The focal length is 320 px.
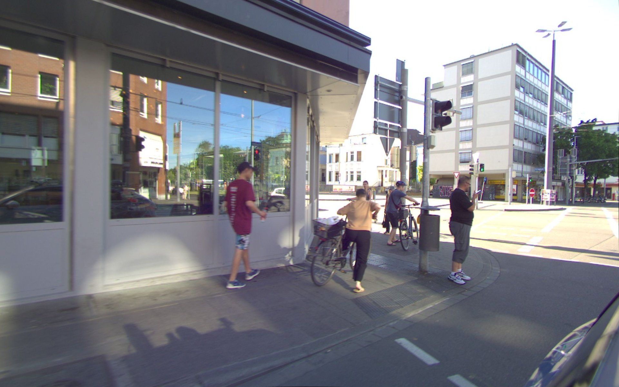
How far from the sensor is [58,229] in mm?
3779

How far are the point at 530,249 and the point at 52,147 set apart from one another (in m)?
13.8

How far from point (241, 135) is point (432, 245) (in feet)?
30.1

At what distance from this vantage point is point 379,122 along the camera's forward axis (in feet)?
40.6

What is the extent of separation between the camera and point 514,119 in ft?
134

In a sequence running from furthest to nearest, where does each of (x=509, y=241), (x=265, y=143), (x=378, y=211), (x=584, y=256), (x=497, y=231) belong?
(x=265, y=143) > (x=497, y=231) > (x=509, y=241) > (x=584, y=256) > (x=378, y=211)

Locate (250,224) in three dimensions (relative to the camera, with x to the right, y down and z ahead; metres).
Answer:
(-0.78, 0.48, 4.54)

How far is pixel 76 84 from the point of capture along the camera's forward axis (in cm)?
382

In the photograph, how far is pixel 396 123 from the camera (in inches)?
512

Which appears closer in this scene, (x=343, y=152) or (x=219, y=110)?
(x=219, y=110)

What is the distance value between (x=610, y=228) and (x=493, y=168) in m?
33.7

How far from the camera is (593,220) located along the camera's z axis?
15180 millimetres

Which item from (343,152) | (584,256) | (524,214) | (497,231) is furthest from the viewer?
(343,152)

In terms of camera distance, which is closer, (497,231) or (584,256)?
(584,256)

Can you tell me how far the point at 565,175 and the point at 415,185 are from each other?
22435 millimetres

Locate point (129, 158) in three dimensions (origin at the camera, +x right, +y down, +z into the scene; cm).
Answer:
(-677, -116, 1233)

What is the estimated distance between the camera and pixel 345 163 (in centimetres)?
6368

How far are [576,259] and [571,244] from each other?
237 centimetres

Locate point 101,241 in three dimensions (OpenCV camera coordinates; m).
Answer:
(-2.55, 0.63, 4.01)

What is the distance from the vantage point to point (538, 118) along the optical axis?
4612 centimetres

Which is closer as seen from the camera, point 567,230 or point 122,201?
point 122,201

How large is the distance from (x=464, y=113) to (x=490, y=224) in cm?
3743

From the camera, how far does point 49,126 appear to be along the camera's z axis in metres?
9.73
